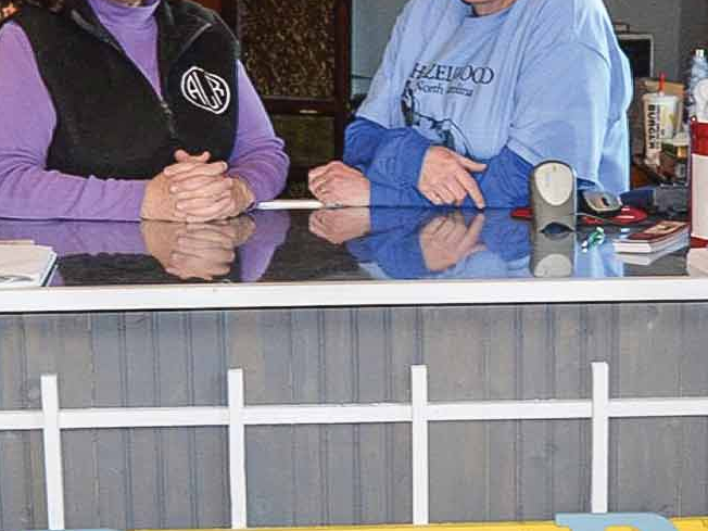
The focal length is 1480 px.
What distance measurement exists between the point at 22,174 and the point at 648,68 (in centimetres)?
279

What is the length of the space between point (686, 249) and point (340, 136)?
2808 mm

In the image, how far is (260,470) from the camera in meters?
2.17

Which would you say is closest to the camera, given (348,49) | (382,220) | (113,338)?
(113,338)

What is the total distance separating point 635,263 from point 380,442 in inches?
18.2

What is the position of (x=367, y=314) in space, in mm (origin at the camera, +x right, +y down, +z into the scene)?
(19, 70, 2128)

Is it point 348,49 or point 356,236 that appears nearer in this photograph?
point 356,236

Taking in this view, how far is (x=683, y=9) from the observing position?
17.4ft

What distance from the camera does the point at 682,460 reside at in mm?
2219

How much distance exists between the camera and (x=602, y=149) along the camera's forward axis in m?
2.80

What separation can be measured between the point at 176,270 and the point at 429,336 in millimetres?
380

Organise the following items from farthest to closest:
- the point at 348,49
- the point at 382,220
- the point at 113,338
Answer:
the point at 348,49
the point at 382,220
the point at 113,338

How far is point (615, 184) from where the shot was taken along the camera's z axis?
9.45 ft

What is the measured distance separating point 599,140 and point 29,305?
118 cm

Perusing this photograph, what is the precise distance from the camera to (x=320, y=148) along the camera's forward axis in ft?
16.8

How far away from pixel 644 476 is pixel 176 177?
0.98m

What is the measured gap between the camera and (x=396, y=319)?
2.13 metres

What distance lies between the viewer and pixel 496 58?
279 cm

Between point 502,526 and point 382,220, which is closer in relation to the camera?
point 502,526

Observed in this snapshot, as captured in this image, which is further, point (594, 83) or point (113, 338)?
point (594, 83)

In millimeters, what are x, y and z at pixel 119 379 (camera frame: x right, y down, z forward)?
(-337, 164, 2129)

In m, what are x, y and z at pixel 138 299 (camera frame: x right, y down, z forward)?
(-0.30, 0.05, 2.03)

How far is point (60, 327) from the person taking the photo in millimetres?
2105
